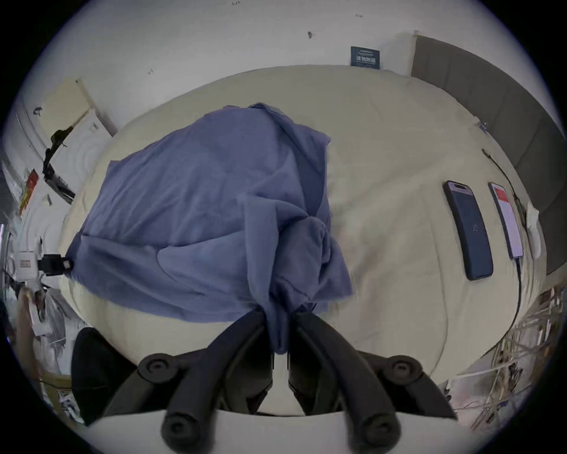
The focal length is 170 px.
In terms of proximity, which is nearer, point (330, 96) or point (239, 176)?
point (239, 176)

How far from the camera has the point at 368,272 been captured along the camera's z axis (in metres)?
0.143

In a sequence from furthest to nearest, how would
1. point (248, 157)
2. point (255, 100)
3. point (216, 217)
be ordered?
point (255, 100) → point (248, 157) → point (216, 217)

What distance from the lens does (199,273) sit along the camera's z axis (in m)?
0.142

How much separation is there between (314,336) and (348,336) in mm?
88

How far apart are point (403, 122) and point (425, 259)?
276 mm

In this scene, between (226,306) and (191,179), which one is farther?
(191,179)

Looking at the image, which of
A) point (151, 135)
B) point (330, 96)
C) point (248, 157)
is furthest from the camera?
point (151, 135)

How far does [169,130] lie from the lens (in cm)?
35.9

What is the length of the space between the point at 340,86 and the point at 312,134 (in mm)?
331

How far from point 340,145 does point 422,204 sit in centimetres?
14.2

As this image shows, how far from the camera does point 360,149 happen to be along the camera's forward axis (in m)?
0.213

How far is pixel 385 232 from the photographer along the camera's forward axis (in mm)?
157

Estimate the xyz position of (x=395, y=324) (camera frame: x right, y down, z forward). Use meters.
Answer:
(0.105, 0.091, 0.117)

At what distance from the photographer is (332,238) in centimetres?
16.1

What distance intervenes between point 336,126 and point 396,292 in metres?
0.260

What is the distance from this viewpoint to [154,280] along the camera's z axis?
0.151 metres

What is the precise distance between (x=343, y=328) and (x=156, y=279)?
20.5cm

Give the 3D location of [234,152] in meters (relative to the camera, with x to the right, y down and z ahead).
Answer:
(-0.067, -0.101, 0.208)

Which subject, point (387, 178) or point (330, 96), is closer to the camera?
point (387, 178)

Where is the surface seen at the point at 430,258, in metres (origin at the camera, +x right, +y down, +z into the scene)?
(0.160, 0.034, 0.136)

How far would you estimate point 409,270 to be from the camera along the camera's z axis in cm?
13.6

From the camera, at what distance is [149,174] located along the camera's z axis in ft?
0.748
